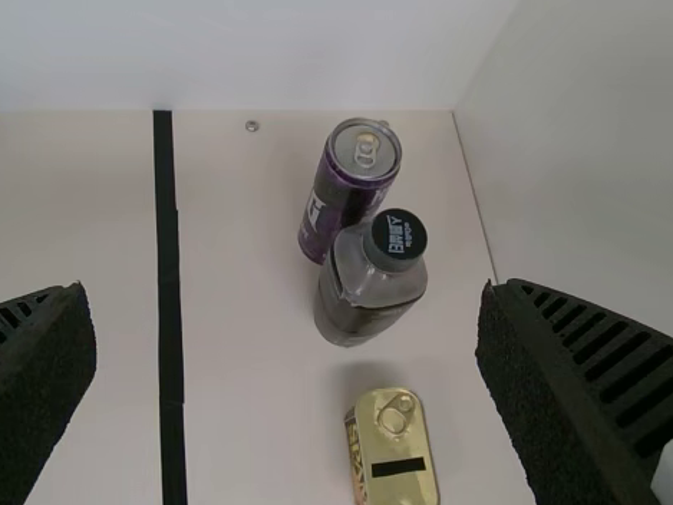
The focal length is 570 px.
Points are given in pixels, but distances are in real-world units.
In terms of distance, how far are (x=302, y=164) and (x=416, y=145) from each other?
13.0 centimetres

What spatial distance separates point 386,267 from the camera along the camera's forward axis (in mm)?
367

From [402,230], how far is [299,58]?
24.7 centimetres

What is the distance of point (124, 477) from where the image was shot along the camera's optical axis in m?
0.424

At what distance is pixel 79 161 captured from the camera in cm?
52.7

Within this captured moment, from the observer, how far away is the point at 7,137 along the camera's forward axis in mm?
523

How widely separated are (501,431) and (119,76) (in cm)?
47.4

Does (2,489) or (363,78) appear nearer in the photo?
(2,489)

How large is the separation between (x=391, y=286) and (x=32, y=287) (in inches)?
12.08

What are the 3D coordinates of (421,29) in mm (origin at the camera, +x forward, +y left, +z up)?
(520, -78, 205)

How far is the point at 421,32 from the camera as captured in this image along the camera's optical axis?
524 mm

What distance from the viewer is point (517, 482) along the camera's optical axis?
0.483 metres

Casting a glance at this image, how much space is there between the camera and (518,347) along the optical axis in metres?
0.090

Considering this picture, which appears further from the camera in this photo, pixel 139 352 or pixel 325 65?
pixel 325 65

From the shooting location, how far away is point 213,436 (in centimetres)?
44.9

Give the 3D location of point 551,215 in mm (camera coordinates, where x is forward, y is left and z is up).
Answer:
(479, -182, 31)

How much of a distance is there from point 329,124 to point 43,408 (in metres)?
0.538

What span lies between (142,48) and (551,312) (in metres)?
0.484

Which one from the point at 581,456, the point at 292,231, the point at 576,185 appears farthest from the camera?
the point at 292,231

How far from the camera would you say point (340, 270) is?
399mm

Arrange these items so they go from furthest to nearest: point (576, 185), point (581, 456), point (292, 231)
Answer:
point (292, 231) > point (576, 185) > point (581, 456)

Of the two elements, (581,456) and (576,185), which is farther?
(576,185)

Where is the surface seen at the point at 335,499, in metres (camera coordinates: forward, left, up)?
(0.447, 0.001, -0.198)
